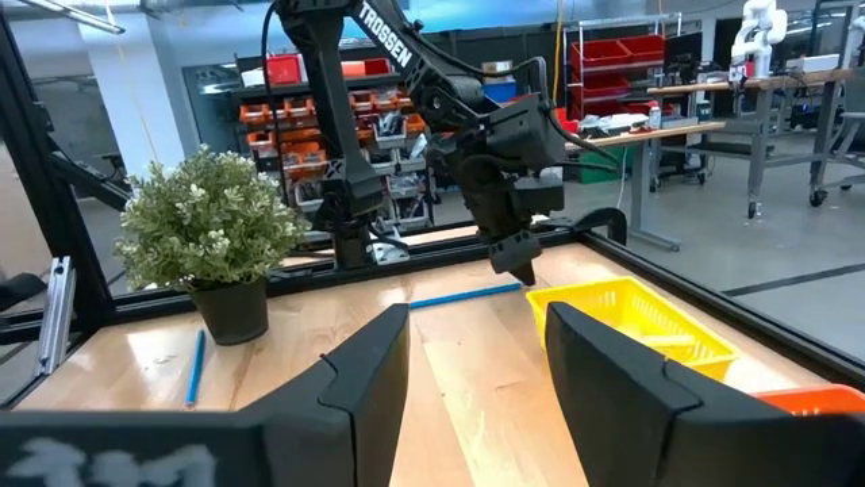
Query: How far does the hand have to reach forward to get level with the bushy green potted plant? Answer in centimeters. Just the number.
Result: 33.0
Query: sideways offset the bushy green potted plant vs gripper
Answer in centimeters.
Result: left by 24.4
